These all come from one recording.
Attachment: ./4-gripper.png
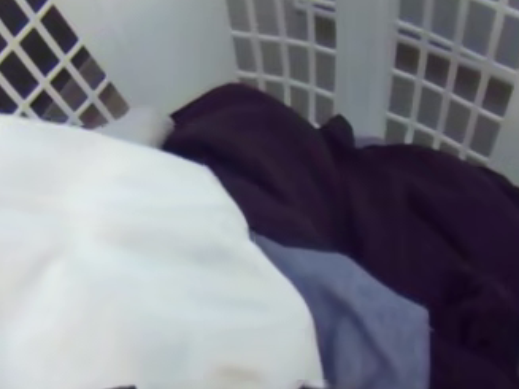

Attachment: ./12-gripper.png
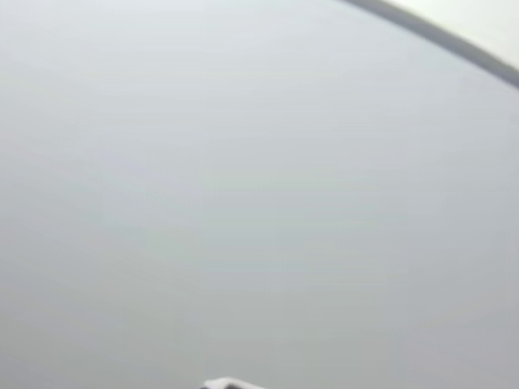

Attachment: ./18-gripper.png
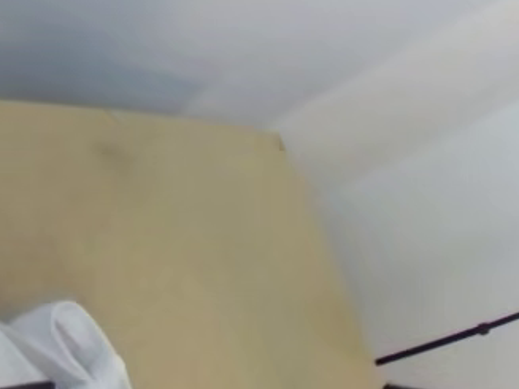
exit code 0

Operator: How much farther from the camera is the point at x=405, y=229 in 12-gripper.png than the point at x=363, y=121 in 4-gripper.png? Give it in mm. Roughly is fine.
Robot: 194 millimetres
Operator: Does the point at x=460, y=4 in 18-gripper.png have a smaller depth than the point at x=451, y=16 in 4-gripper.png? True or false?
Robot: False
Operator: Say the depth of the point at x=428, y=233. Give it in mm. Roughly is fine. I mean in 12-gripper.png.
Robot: 592 millimetres
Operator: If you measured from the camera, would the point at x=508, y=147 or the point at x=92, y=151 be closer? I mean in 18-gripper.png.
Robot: The point at x=92, y=151
